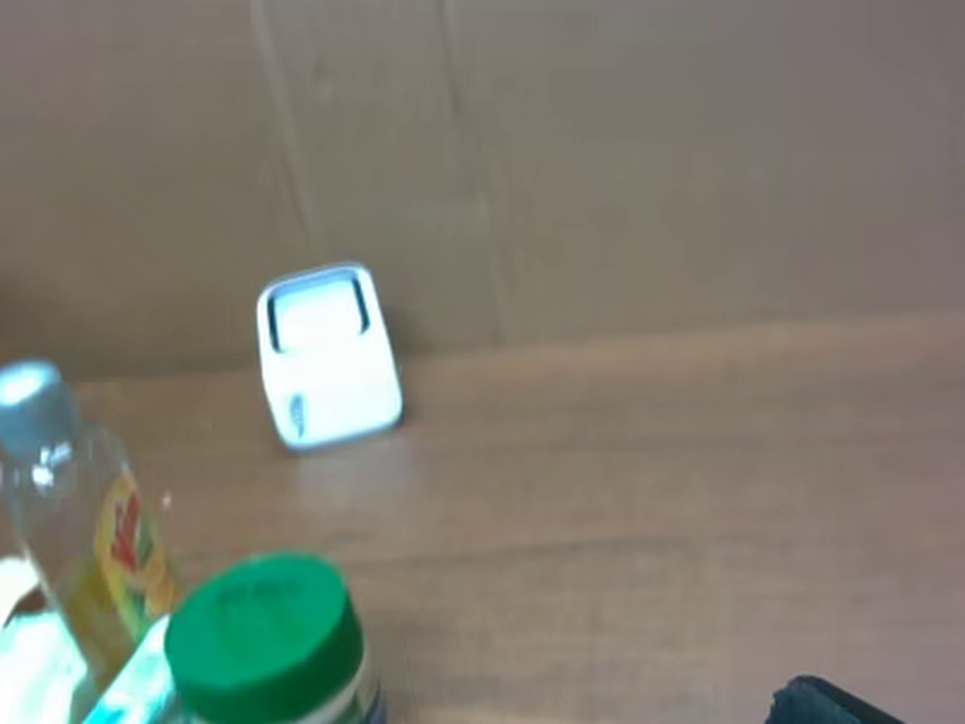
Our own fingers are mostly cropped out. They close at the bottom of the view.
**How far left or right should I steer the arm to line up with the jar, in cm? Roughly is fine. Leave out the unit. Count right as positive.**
-4

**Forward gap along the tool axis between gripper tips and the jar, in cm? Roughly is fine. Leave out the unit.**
12

